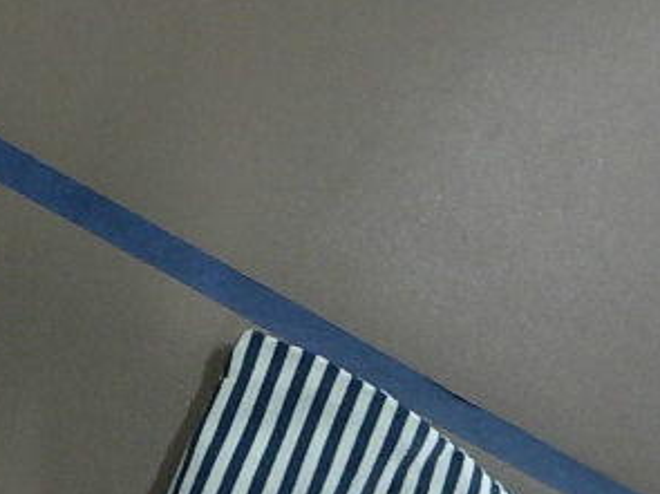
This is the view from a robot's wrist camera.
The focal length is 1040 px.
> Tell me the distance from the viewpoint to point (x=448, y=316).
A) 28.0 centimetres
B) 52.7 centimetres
A
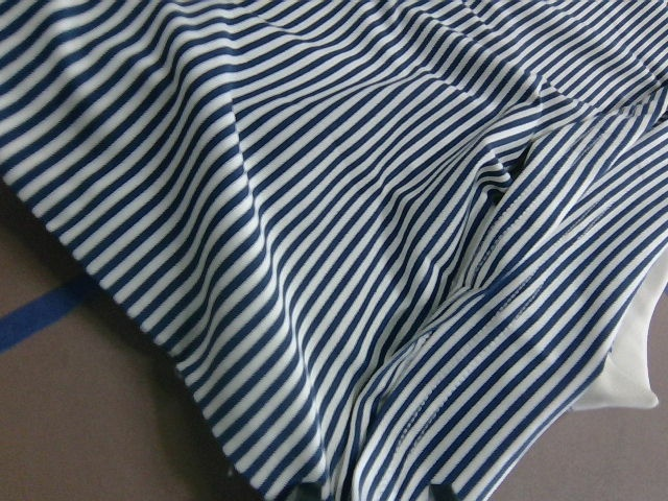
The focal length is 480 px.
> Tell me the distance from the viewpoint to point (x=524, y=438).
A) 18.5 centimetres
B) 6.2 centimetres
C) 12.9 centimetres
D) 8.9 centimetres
A
